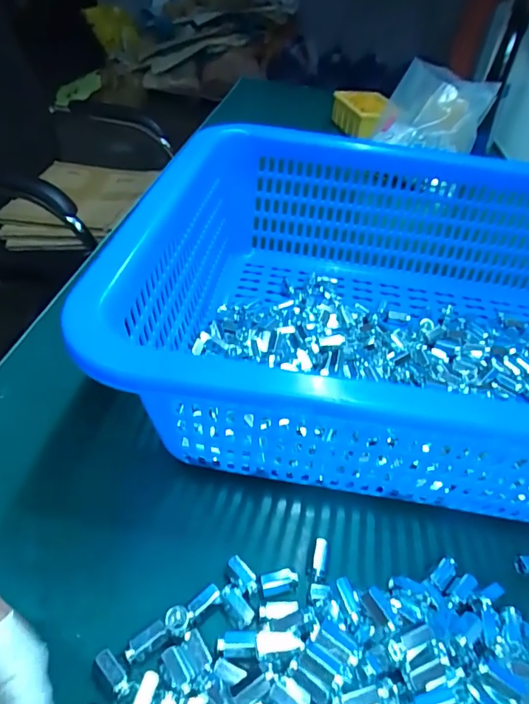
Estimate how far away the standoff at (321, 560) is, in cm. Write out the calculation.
Opposite edges: (321, 537), (317, 582)
Physical span ≈ 2.7 cm
Span in the image = √((321 - 317)² + (582 - 537)²) = 45 px
Focal length ≈ 460 px
Depth = focal length · physical span / span in the image = 460 · 2.7 / 45 = 27.6 cm
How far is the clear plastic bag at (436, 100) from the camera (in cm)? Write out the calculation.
Opposite edges: (388, 99), (478, 127)
Physical span ≈ 14.5 cm
Span in the image = √((478 - 388)² + (127 - 99)²) = 94 px
Depth = focal length · physical span / span in the image = 460 · 14.5 / 94 = 71.0 cm
